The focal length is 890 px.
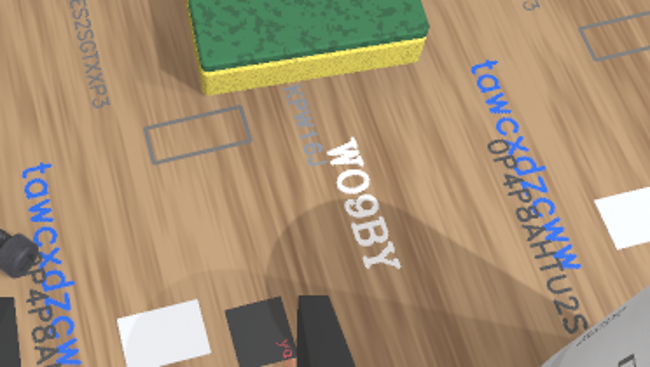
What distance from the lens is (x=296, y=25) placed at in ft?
1.157

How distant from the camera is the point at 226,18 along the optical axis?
35.1 centimetres

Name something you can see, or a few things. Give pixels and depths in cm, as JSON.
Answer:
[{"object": "sponge", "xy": [301, 4], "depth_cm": 35.7}]

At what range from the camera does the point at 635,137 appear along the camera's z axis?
0.375m

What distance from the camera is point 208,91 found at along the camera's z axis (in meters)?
0.360

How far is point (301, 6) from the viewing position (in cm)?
35.7
